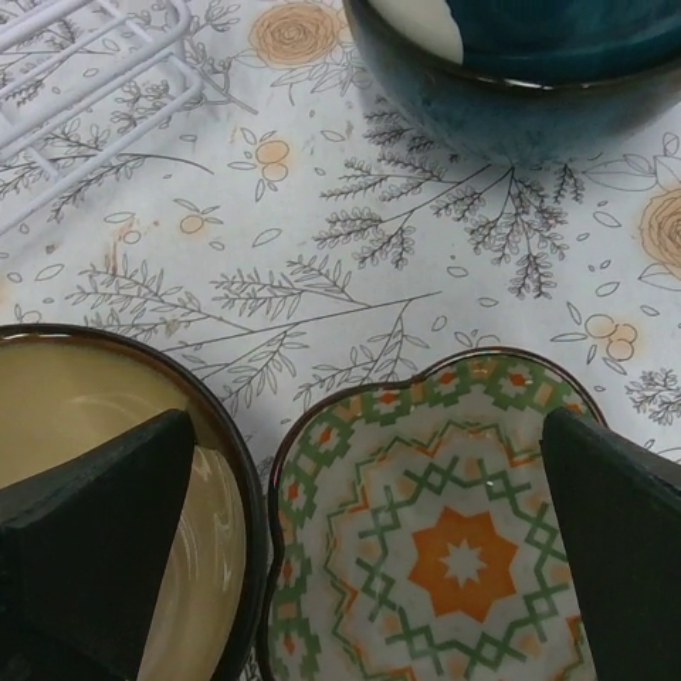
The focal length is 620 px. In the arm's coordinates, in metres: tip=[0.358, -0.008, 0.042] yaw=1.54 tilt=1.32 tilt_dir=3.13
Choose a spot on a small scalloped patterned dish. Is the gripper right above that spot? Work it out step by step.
Small scalloped patterned dish: at (369, 490)
Spot straight below the gripper: (367, 430)
Offset right in the picture ≈ 0.000 m
Offset up in the picture ≈ -0.014 m
Picture right, in the arm's axes = (cos(yaw), sin(yaw)) = (cos(1.54), sin(1.54)) = (0.031, 1.000)
Picture up, in the arm's axes = (-sin(yaw), cos(yaw)) = (-1.000, 0.031)
Move = offset right · picture right + offset up · picture up = 0.000 · (0.031, 1.000) + (-0.014) · (-1.000, 0.031) = (0.014, 0.000) m
Goal = tip + move = (0.358, -0.008) + (0.014, 0.000) = (0.372, -0.008) m
Distance to move = √(0.014² + 0.000²) = 0.014 m
Lined up (within 0.02 m)? 0.014 < 0.02, so yes
